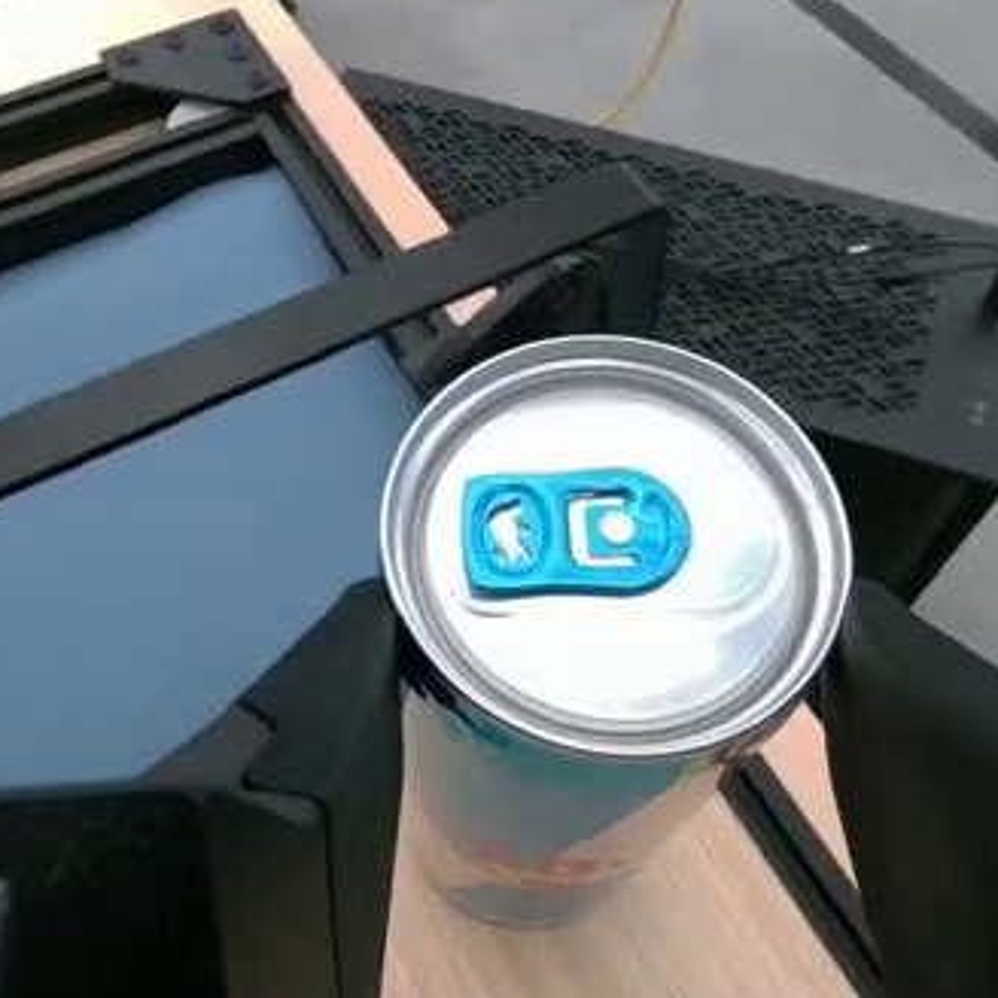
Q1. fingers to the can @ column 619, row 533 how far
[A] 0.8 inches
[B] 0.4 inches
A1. [B] 0.4 inches

